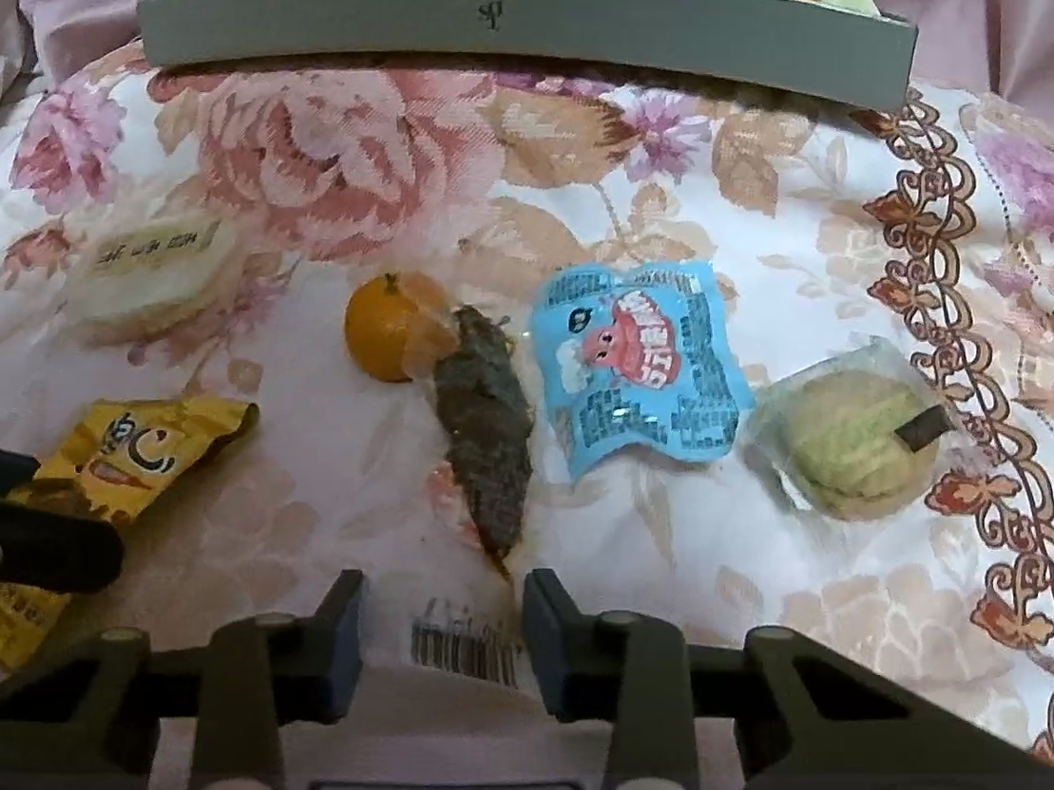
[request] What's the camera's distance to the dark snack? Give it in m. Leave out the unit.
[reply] 0.180
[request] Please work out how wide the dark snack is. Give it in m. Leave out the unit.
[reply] 0.024
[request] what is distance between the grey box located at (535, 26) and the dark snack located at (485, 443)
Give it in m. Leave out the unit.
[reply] 0.166
